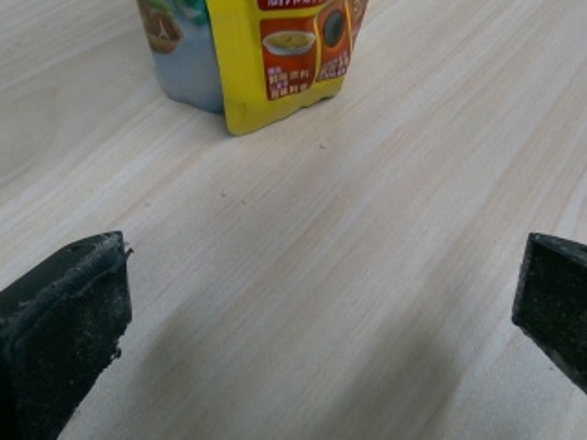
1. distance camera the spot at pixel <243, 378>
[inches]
Approximately 4.1 inches.
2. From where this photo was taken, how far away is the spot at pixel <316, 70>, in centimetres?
Approximately 12.8 centimetres.
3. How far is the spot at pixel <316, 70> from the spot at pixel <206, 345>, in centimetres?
Approximately 9.0 centimetres.
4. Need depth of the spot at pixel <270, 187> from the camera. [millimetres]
Approximately 132 millimetres.
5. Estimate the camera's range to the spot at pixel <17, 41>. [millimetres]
Approximately 158 millimetres.
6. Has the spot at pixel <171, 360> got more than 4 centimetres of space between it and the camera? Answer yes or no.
Yes.
